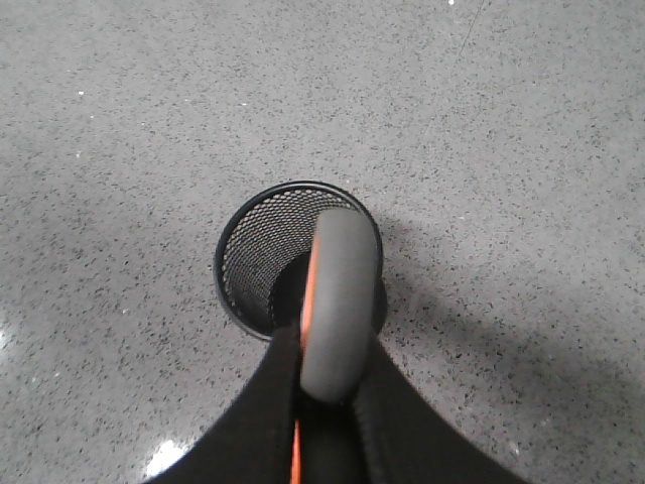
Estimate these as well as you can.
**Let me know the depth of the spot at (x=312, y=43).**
Roughly 43.9 cm.

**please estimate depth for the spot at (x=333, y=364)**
Roughly 8.3 cm.

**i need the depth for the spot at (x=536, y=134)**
Roughly 36.7 cm.

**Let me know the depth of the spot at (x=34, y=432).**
Roughly 33.7 cm.

